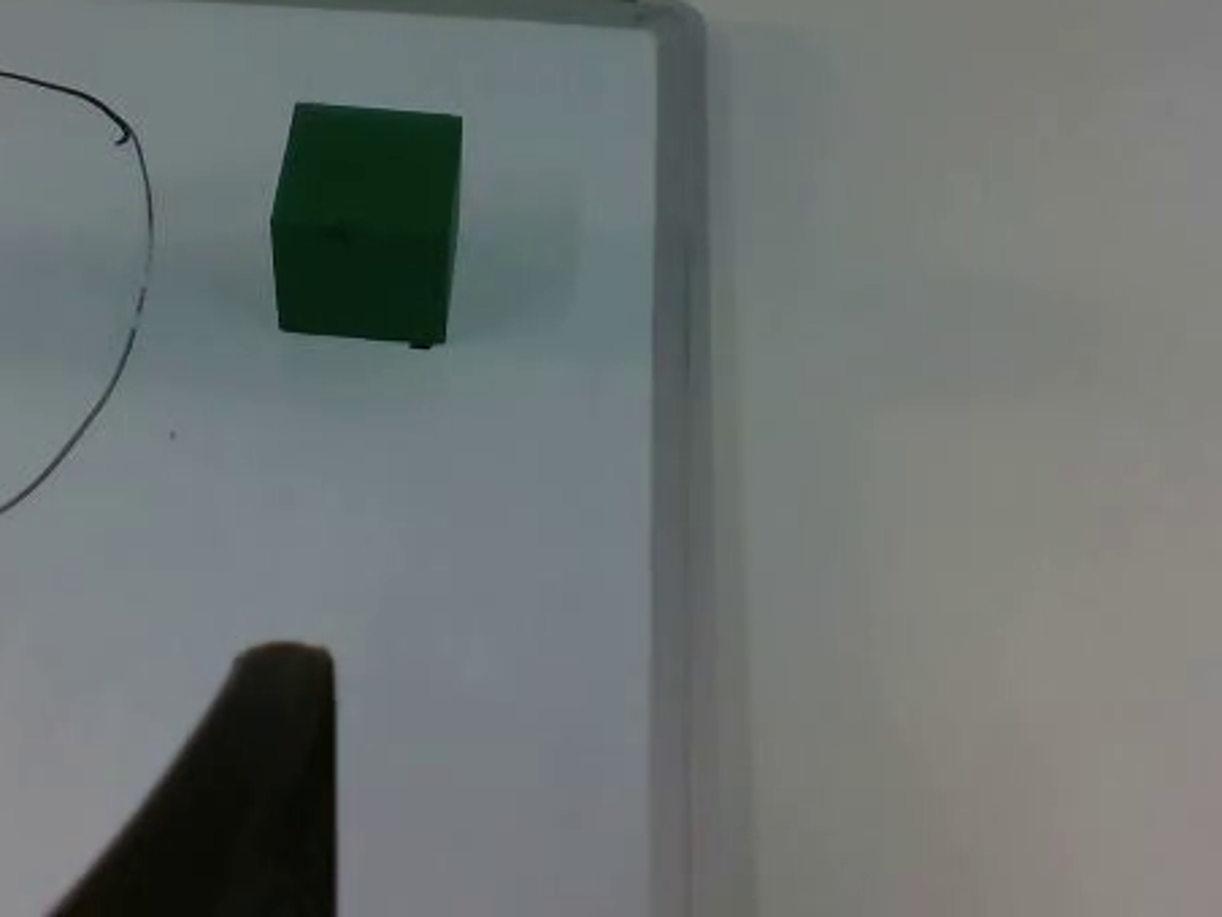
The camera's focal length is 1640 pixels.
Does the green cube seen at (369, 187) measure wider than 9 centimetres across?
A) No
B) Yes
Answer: A)
